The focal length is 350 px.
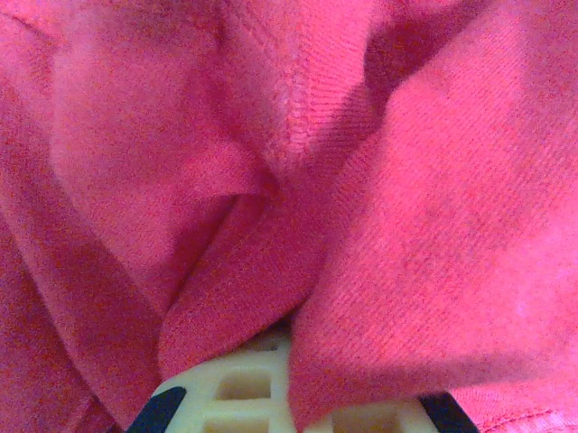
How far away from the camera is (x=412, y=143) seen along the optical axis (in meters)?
0.068

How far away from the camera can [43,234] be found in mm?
99

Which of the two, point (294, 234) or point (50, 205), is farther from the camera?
point (50, 205)

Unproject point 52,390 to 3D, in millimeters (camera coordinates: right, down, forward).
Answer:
(-68, 49, 98)

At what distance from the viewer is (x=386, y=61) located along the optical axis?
3.48 inches

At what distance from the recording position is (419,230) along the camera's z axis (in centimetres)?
6.3

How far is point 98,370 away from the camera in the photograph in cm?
9.7

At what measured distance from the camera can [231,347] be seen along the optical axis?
3.02 inches

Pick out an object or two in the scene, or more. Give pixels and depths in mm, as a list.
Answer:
- red cloth (406, 225): 64 mm

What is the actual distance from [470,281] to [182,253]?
0.065 metres

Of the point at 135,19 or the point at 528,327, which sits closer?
the point at 528,327

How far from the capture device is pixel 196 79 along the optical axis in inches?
3.38

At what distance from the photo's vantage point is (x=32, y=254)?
0.098m

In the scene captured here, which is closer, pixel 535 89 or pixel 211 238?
pixel 535 89

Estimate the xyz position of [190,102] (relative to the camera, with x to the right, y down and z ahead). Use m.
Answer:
(-0.025, -0.028, 0.087)

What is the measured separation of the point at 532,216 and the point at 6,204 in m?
0.126

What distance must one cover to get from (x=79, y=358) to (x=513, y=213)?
0.366 ft

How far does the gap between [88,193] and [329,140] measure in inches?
2.38
